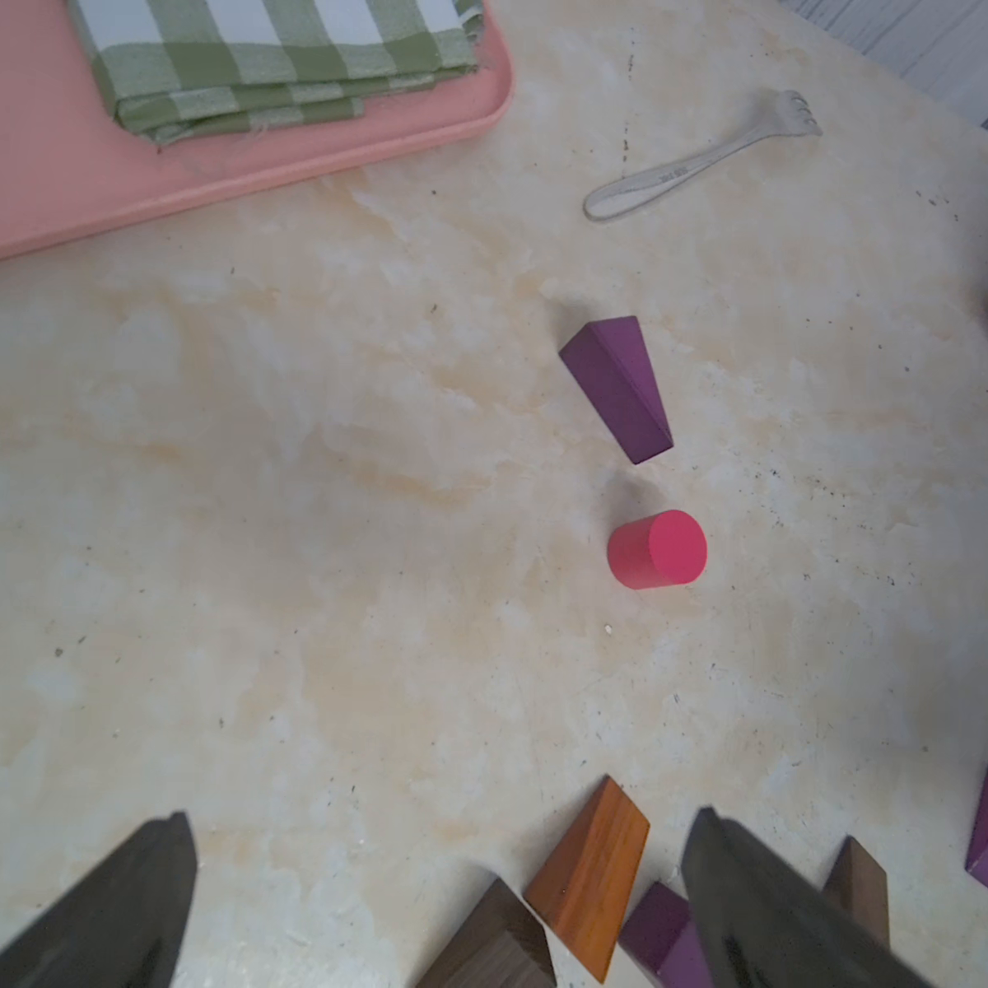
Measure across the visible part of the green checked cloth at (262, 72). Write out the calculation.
Actual size ≈ 16.0 cm
Opposite edges: (94, 72), (467, 72)
Size in the image = 467 − 94 = 373 px
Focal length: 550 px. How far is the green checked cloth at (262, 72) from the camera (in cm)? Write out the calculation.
Distance = focal length × actual size ÷ size in the image = 550 × 16.0 ÷ 373 = 23.6 cm
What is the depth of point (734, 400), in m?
0.294
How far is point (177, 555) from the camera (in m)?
0.207
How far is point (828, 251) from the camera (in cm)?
33.4
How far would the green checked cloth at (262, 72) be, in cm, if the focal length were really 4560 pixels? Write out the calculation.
Distance = focal length × actual size ÷ size in the image = 4560 × 16.0 ÷ 373 = 195.6 cm
